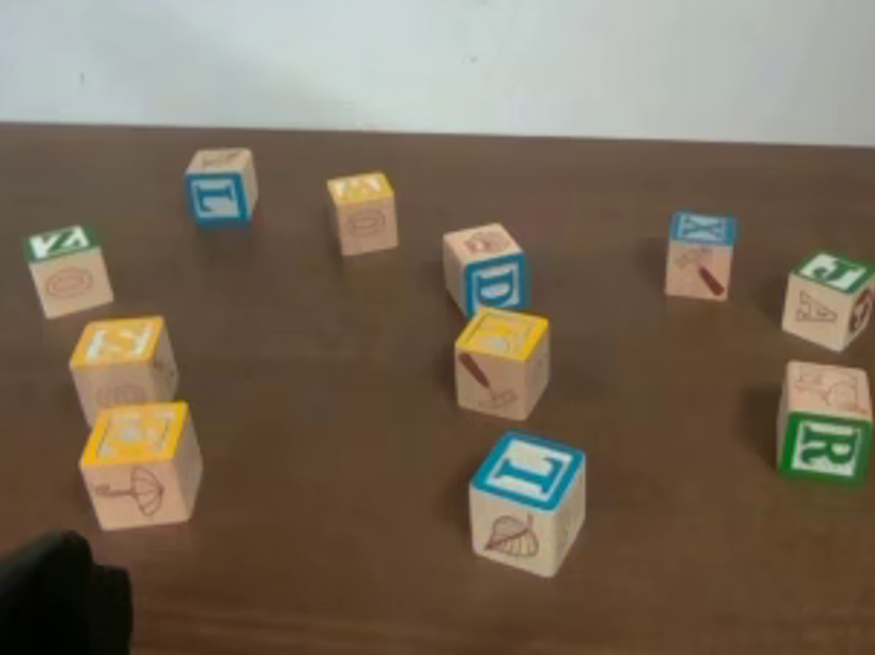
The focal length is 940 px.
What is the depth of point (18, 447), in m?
0.36
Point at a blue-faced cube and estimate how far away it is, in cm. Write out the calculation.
Location: (485, 259)
Edge pixels: (444, 277), (524, 263)
Size in pixels = √((524 - 444)² + (277 - 263)²) = 81 px
Real size ≈ 3.8 cm
Distance = focal length · real size / size in pixels = 940 · 3.8 / 81 = 44.1 cm
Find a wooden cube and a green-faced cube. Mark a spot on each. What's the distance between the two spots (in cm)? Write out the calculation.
Wooden cube: pixel (143, 462), depth ≈ 31.5 cm
Green-faced cube: pixel (824, 412), depth ≈ 33.9 cm
Offset across the image ≈ 23.6 cm
Depth offset = 33.9 - 31.5 = 2.4 cm
Total distance = √(offset across the image² + depth offset²) = √(23.6² + 2.4²) = 23.7 cm
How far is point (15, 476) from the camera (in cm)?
34.9
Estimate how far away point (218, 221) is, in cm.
52.0
